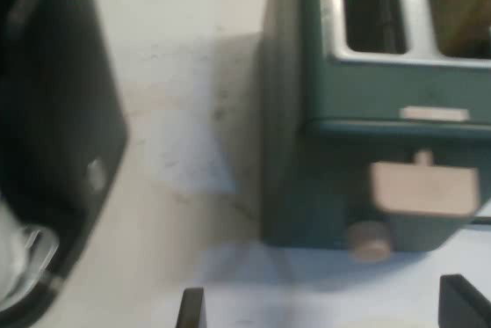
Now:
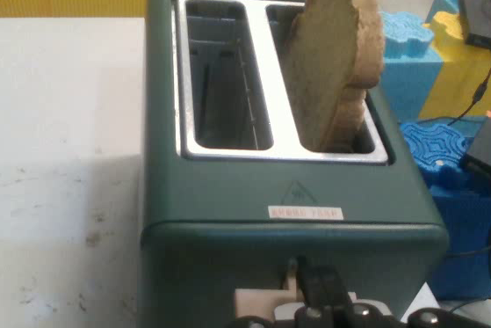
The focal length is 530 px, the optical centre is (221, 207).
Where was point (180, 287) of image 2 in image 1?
[320, 167]
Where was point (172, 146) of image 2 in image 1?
[323, 48]
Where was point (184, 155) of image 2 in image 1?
[334, 58]
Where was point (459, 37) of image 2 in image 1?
out of view
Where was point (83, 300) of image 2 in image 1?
[213, 166]
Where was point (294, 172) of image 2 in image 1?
[428, 77]
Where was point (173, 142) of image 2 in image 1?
[323, 43]
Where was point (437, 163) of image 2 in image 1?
out of view
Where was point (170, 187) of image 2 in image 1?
[323, 87]
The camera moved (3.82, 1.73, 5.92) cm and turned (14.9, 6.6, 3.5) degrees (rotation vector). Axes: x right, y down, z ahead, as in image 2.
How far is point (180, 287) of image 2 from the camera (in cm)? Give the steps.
Match in image 1: (320, 167)
Lens distortion: small
Without the rotation = (320, 167) rotated by (-14.9, -6.6, -3.5) degrees = (260, 302)
Parallax in x = 260 − 180 = 80 px
Pixels from centre = 260 − 221 = 39 px
Depth = (focal length × move right − pixels from centre × move ahead) / parallax = (530 × 3.82 − 39 × 5.92) / 80 = (2024.6 − 230.88) / 80 = 1793.72 / 80 = 22.4 cm
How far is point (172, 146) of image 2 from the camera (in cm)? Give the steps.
Match in image 1: (323, 48)
Lens distortion: small
Without the rotation = (323, 48) rotated by (-14.9, -6.6, -3.5) degrees = (252, 188)
Parallax in x = 252 − 172 = 80 px
Pixels from centre = 252 − 221 = 31 px
Depth = (focal length × move right − pixels from centre × move ahead) / parallax = (530 × 3.82 − 31 × 5.92) / 80 = (2024.6 − 183.52) / 80 = 1841.08 / 80 = 23.0 cm
